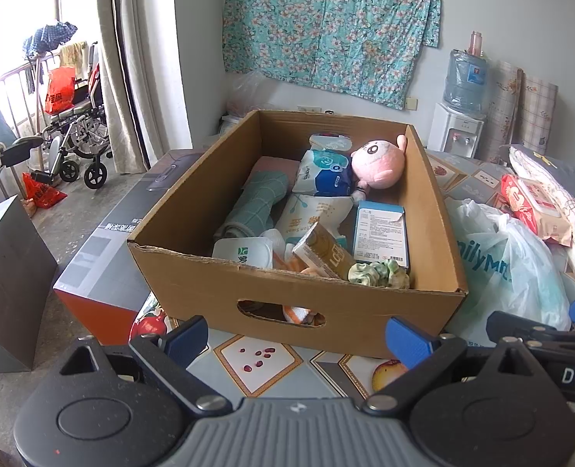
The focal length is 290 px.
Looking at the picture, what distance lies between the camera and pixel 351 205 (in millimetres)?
424

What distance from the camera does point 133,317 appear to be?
38.1cm

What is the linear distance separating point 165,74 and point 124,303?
55.66 inches

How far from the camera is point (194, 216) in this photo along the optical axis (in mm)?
338

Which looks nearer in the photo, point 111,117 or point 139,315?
point 139,315

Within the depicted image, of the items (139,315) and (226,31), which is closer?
(139,315)

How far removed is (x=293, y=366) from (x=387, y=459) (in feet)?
0.804

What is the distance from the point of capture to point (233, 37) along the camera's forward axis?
163.3 centimetres

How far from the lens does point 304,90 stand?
1.795m

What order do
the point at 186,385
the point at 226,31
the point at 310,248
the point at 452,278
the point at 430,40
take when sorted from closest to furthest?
1. the point at 186,385
2. the point at 452,278
3. the point at 310,248
4. the point at 430,40
5. the point at 226,31

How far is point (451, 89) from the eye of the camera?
138.5 cm

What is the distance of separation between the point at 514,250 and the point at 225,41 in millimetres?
2065

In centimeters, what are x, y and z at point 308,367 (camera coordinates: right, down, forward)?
(2.0, 13.2, 26.6)

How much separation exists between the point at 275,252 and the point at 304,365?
4.71 inches

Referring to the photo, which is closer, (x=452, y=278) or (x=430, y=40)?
(x=452, y=278)

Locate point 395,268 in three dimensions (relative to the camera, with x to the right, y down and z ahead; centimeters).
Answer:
(11.4, 3.6, 29.1)

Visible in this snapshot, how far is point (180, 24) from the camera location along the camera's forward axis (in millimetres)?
1155

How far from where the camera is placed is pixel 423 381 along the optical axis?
0.196 ft

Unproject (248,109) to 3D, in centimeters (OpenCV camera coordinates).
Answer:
(-27.2, -84.8, 185.5)

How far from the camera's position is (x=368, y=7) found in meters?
1.326

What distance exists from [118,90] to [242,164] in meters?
1.311

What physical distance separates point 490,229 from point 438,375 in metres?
0.286

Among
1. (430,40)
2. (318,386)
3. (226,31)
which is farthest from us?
(226,31)
